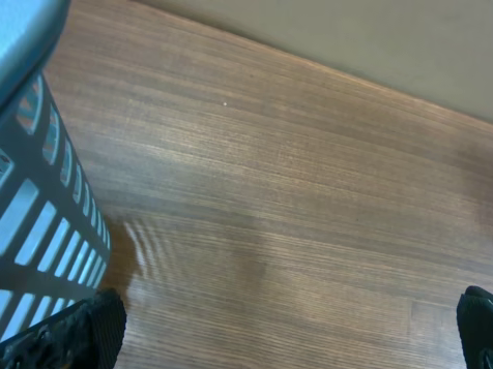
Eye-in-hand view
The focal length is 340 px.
[request] how far till the fingertips are even with the grey slatted basket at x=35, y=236
[reply] approx. 4.8 centimetres
[request] How far left or right of the fingertips is the grey slatted basket?
[reply] 11.0 centimetres left
